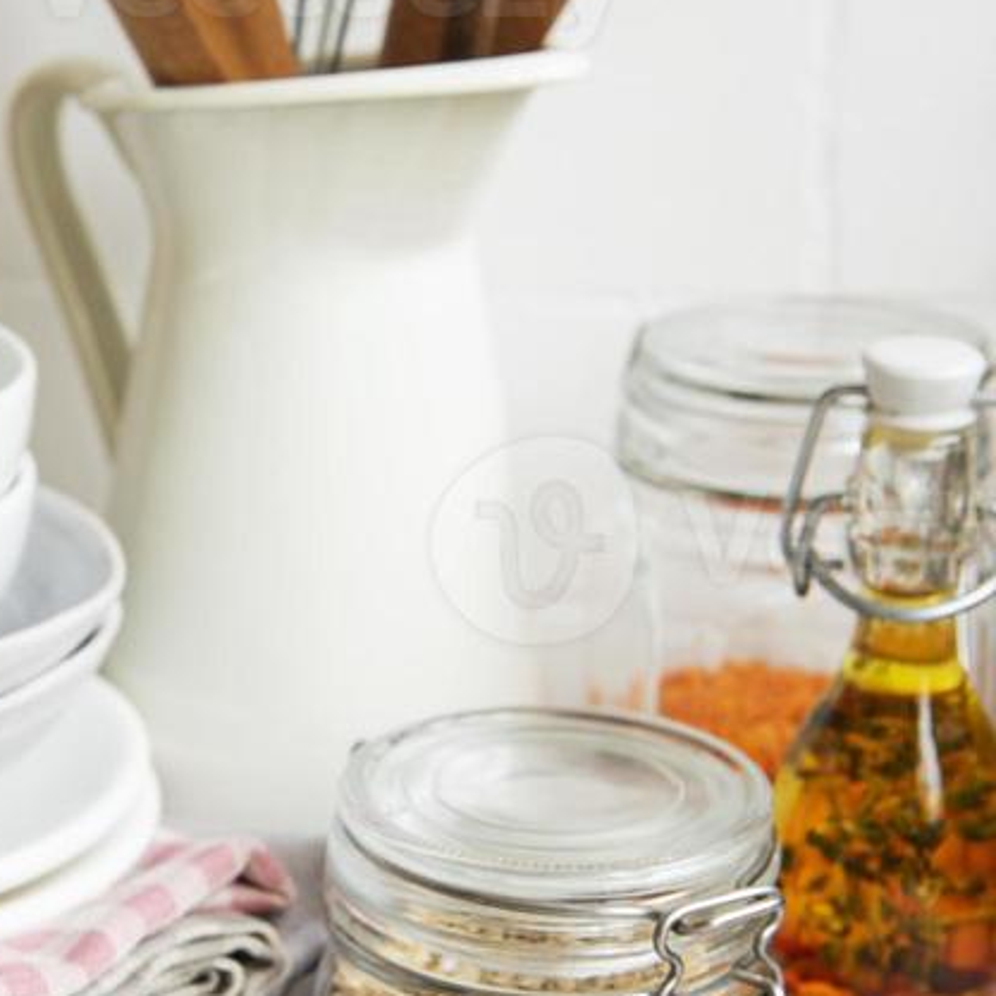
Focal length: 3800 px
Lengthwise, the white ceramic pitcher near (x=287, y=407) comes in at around 0.200 m.
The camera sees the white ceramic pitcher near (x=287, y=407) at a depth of 1.013 m.
